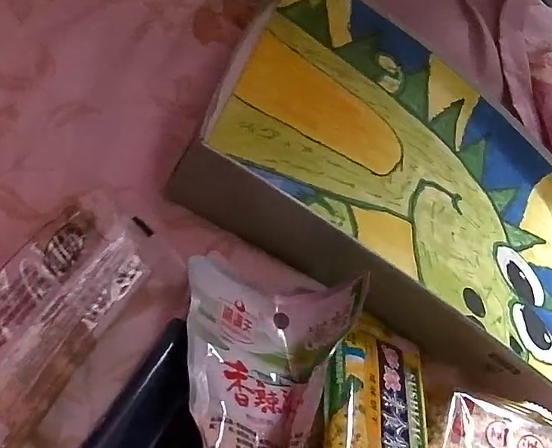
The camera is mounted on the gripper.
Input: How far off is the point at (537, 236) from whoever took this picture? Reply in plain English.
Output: Estimated at 0.425 metres.
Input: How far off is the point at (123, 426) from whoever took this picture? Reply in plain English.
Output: Estimated at 0.162 metres.
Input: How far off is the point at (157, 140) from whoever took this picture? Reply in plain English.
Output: Estimated at 0.244 metres.
